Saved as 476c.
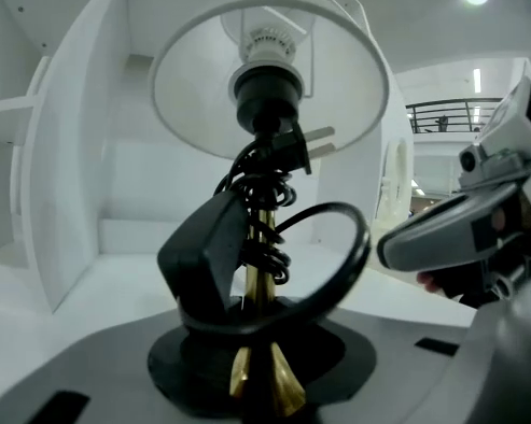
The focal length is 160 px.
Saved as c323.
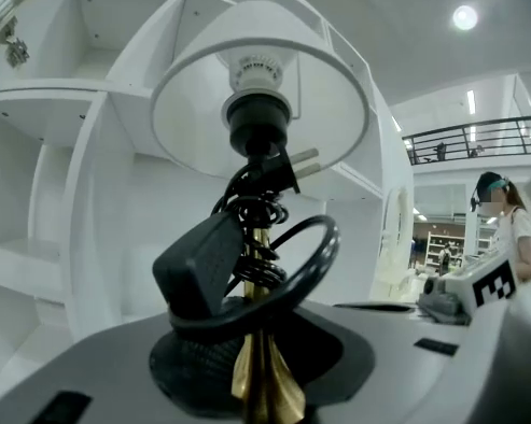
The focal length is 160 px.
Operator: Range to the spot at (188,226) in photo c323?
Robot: 38.5 cm
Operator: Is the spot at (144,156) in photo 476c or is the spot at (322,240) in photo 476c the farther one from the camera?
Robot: the spot at (322,240) in photo 476c
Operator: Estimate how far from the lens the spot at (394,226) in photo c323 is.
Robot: 103.3 cm
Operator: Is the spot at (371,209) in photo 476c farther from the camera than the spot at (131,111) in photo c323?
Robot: yes
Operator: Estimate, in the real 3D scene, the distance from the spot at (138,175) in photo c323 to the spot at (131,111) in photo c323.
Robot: 21.6 cm
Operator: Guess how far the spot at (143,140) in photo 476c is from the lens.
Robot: 30.0 cm
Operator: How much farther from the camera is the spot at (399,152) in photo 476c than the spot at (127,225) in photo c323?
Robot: 71.6 cm
